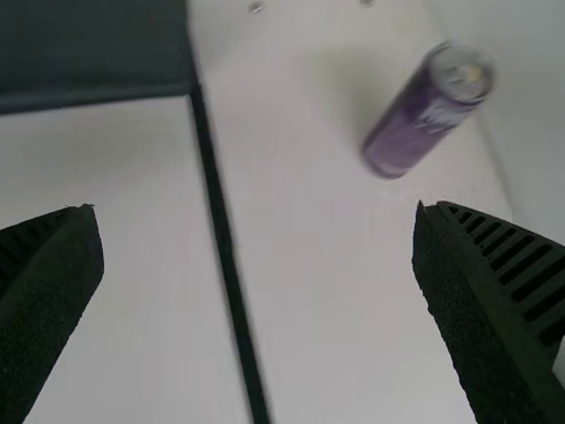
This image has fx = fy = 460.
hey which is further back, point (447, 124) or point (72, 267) Point (447, 124).
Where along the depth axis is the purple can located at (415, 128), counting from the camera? 381 mm.
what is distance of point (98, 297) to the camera 383 mm.
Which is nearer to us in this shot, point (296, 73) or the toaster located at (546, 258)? Not in view.
